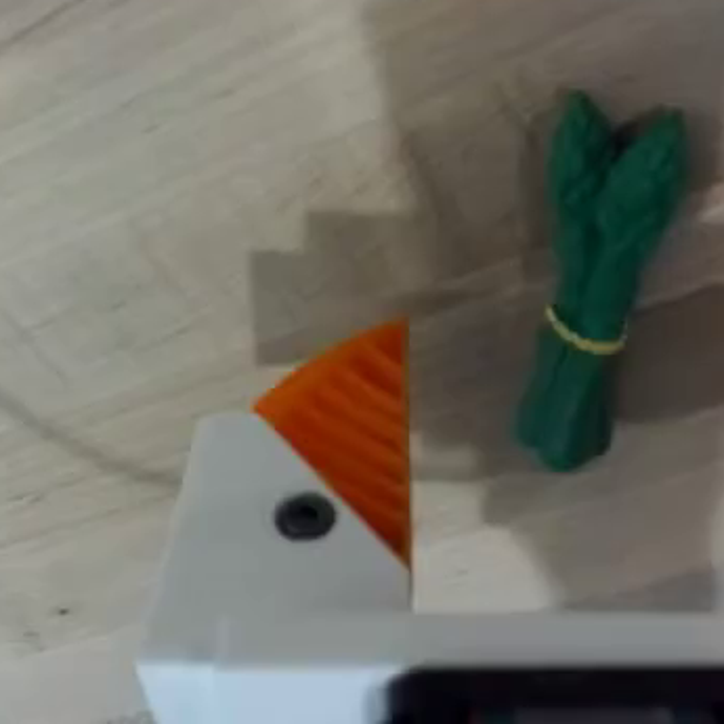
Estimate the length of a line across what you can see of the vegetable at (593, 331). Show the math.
Real size ~ 9.1 cm
Edge pixels: (574, 469), (623, 120)
Size in the image = sqrt((623 - 574)**2 + (469 - 120)**2) = 352 px
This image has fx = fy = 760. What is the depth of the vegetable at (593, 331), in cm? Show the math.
Depth = focal length * real size / size in the image = 760 * 9.1 / 352 = 19.6 cm
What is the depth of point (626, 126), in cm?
18.3
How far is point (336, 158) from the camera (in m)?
0.187
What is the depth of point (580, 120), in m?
0.173
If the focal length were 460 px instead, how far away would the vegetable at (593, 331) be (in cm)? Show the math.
Depth = focal length * real size / size in the image = 460 * 9.1 / 352 = 11.9 cm
